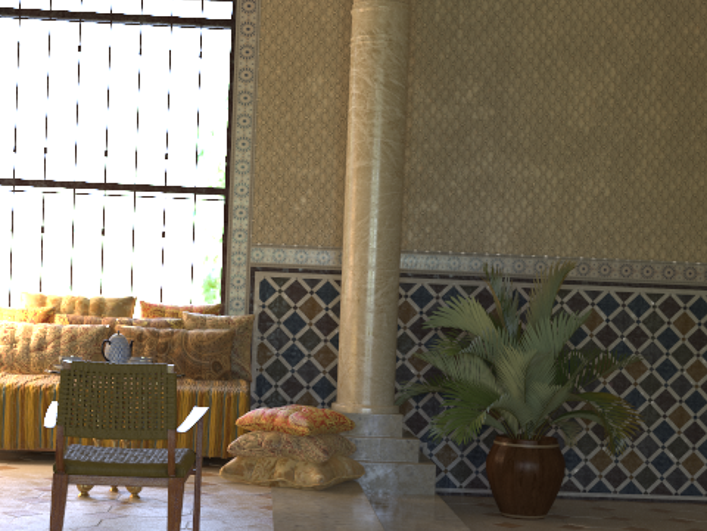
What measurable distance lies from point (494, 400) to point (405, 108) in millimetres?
3087

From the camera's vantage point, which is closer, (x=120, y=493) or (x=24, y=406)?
(x=120, y=493)

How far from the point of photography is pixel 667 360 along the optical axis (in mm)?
13811

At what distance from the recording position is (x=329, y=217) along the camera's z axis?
13.6 m

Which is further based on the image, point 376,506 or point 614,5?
point 614,5

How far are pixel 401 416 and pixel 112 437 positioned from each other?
587cm

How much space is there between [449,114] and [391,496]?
412cm

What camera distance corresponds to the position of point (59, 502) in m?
7.12

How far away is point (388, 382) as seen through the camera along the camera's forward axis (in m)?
12.7

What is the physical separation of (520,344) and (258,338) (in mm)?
2891

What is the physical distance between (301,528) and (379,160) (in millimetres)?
4705

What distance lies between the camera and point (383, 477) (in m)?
12.3

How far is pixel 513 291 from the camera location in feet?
45.0

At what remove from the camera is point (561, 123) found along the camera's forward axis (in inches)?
543

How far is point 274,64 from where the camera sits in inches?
536

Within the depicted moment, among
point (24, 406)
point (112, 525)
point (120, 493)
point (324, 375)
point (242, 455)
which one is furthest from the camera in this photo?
point (324, 375)

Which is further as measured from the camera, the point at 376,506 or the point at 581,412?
the point at 581,412

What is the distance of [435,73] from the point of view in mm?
13728

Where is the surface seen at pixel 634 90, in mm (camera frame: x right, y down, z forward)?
(2949, -1827, 13870)

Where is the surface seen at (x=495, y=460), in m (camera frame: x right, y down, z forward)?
(1.34, 1.84, 12.21)

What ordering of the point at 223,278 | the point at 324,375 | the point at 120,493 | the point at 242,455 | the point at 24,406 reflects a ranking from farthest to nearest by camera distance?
the point at 223,278 → the point at 324,375 → the point at 24,406 → the point at 242,455 → the point at 120,493

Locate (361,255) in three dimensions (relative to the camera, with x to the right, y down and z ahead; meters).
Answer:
(0.08, -0.09, 12.71)

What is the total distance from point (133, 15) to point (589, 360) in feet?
20.5
